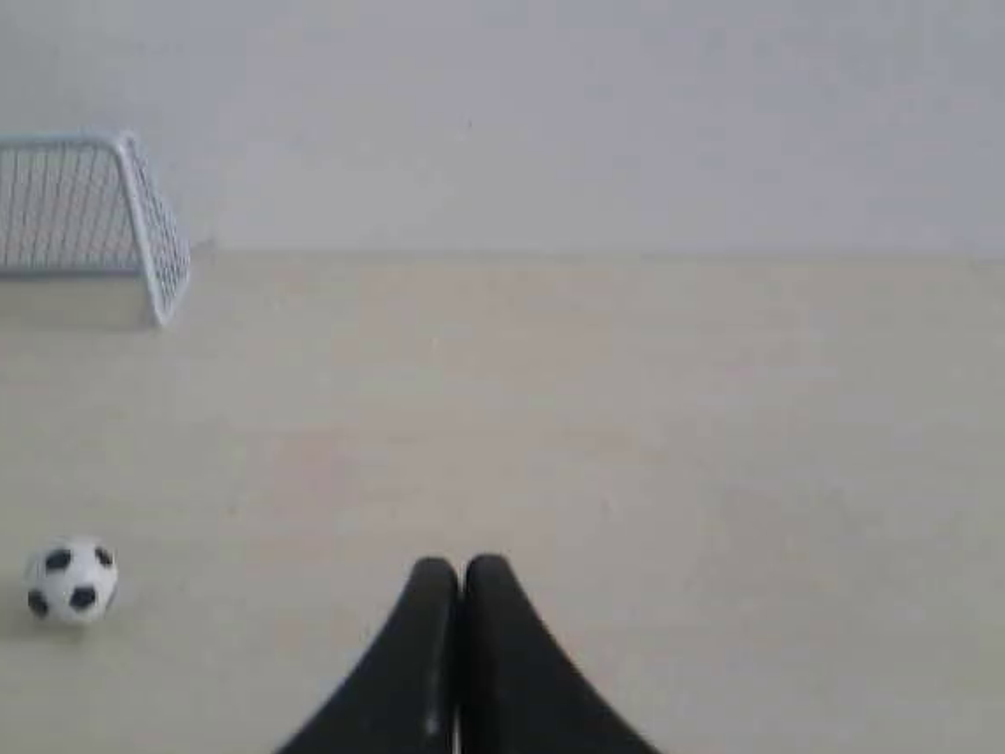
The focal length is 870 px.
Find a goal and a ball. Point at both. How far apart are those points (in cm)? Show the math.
Goal: pixel (58, 212), depth ≈ 61.4 cm
Ball: pixel (73, 578), depth ≈ 34.1 cm
Difference in the image plane ≈ 23.8 cm
Depth difference = 61.4 - 34.1 = 27.3 cm
Total distance = √(difference in the image plane² + depth difference²) = √(23.8² + 27.3²) = 36.2 cm
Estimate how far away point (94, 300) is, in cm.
60.8
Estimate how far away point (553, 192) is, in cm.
63.5
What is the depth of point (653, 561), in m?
0.39
